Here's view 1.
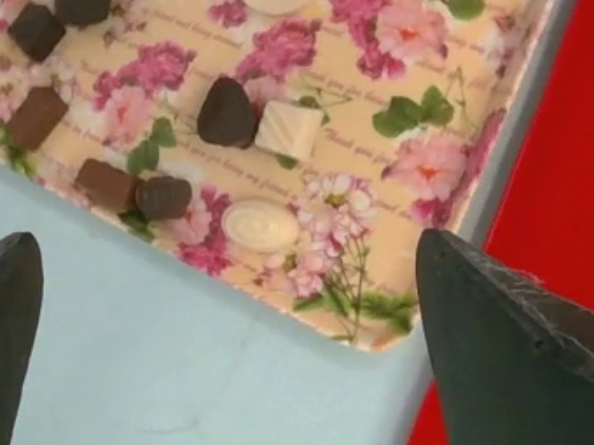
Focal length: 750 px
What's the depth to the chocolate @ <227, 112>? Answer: ~366 mm
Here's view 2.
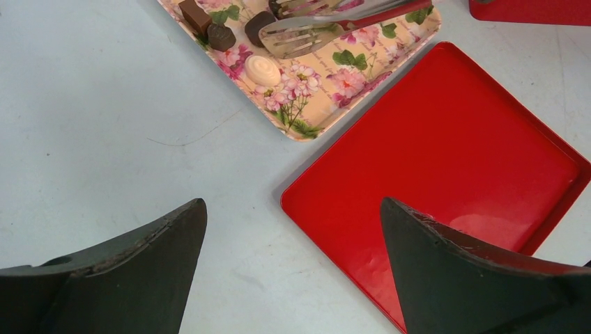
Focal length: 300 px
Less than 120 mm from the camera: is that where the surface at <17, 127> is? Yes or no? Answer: no
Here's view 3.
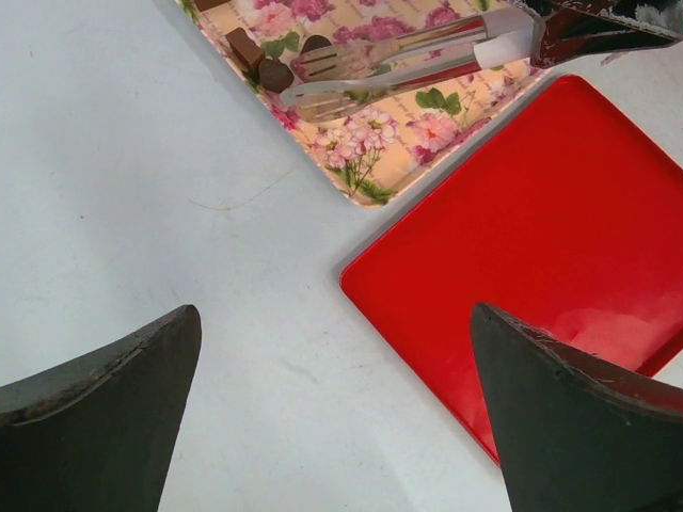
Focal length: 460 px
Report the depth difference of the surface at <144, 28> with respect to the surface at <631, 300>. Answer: ~71 mm
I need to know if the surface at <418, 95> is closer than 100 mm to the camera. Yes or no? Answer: no
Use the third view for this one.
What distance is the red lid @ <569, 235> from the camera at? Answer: ~343 mm
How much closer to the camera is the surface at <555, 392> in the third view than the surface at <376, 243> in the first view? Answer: 267 mm
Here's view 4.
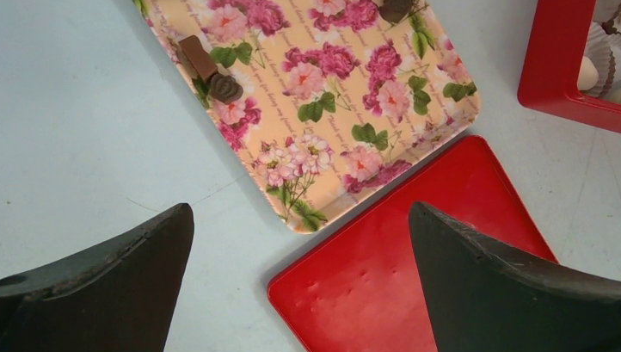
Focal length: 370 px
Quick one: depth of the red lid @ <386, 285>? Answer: ~353 mm
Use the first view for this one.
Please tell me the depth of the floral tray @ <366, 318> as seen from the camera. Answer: ~359 mm
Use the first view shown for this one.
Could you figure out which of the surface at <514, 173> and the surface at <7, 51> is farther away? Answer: the surface at <7, 51>
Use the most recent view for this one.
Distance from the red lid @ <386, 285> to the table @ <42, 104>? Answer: ~337 mm
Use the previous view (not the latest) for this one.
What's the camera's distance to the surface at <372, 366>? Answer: ~343 mm
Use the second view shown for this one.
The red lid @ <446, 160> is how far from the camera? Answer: ~295 mm
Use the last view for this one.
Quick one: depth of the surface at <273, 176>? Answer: ~327 mm
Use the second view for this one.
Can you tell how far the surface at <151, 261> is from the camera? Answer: ~91 mm
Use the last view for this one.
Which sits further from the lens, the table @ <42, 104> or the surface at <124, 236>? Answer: the table @ <42, 104>
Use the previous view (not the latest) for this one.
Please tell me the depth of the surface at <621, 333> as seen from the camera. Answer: ~330 mm
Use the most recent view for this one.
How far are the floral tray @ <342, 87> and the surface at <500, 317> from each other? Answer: ~271 mm
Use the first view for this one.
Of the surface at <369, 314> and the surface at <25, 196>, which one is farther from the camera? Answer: the surface at <25, 196>
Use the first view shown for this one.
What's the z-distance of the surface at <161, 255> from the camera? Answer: ~401 mm
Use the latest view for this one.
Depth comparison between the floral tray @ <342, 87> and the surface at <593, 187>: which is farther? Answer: the surface at <593, 187>
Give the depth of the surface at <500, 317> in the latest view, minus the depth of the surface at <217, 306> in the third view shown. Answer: -278 mm
